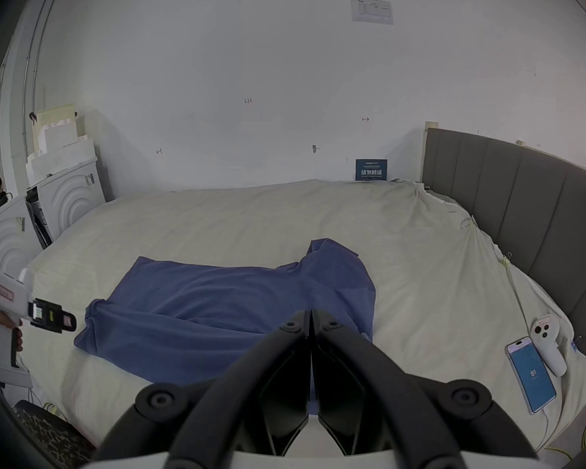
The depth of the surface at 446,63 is 701 mm.
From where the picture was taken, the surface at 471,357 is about 233 mm away.
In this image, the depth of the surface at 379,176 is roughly 1097 mm.
